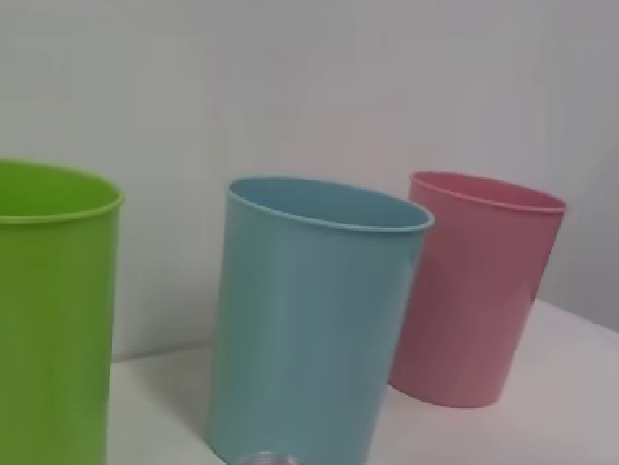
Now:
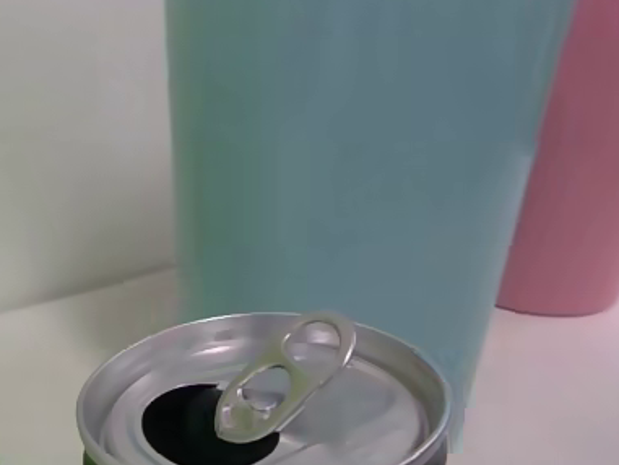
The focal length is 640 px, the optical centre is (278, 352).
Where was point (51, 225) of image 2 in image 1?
[135, 313]
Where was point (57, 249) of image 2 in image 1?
[136, 328]
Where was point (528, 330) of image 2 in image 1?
[428, 412]
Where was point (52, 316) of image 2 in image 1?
[128, 369]
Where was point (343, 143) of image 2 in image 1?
[299, 313]
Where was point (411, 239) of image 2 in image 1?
[329, 358]
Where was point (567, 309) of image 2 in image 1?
[457, 402]
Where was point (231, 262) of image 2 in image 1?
[242, 358]
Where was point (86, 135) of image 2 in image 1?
[165, 262]
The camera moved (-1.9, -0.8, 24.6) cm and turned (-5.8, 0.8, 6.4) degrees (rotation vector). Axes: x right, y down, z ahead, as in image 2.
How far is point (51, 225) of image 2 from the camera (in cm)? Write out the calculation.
In image 1: (135, 313)
Lens distortion: small
Corrected for the turn = (135, 313) rotated by (5.8, -0.8, -6.4) degrees = (117, 264)
Shift in x = 117 − 51 = 66 px
Pixels from centre = 117 − 278 = -161 px
Depth = (focal length × move right − pixels from centre × move ahead) / shift = (640 × (-1.9) − (-161) × 24.6) / 66 = (-1216 − (-3960.6)) / 66 = 2744.6 / 66 = 41.6 cm
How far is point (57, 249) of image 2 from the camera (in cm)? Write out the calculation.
In image 1: (136, 328)
Lens distortion: small
Corrected for the turn = (136, 328) rotated by (5.8, -0.8, -6.4) degrees = (120, 279)
Shift in x = 120 − 57 = 63 px
Pixels from centre = 120 − 278 = -158 px
Depth = (focal length × move right − pixels from centre × move ahead) / shift = (640 × (-1.9) − (-158) × 24.6) / 63 = (-1216 − (-3886.8)) / 63 = 2670.8 / 63 = 42.4 cm
